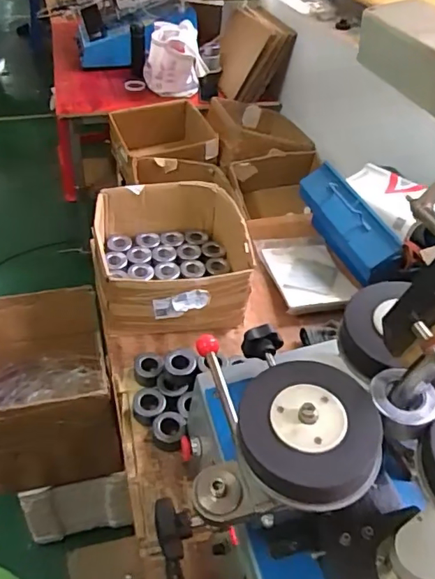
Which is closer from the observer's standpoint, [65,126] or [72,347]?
[72,347]

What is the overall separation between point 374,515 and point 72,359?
907mm

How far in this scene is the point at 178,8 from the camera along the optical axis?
6.714 feet

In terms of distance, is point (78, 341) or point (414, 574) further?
point (78, 341)

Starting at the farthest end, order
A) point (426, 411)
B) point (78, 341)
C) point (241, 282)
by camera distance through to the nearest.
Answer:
point (78, 341)
point (241, 282)
point (426, 411)

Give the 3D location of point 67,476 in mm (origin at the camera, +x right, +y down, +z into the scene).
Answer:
(-347, 430, 1151)

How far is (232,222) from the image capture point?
123.8cm

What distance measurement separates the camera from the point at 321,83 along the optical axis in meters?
1.848

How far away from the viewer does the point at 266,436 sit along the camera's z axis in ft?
1.623

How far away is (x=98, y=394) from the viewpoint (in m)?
0.975

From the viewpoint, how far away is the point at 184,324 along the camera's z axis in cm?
107.0

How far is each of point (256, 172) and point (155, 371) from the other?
93.0 cm

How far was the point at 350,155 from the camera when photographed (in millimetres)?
1983

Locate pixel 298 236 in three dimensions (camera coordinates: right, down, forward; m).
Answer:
(0.220, -0.147, 1.392)

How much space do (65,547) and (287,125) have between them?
1.619 m

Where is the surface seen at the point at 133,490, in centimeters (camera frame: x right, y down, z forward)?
(-14.4, 33.7, 85.4)

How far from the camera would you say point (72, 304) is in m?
1.179

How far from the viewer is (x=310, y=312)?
1.167 m

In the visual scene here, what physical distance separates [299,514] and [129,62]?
1941 millimetres

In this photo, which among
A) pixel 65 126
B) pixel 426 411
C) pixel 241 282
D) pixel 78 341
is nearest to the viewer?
pixel 426 411

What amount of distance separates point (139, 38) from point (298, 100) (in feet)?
2.265

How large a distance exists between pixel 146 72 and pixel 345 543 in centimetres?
178.8

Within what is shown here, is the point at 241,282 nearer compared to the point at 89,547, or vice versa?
the point at 241,282
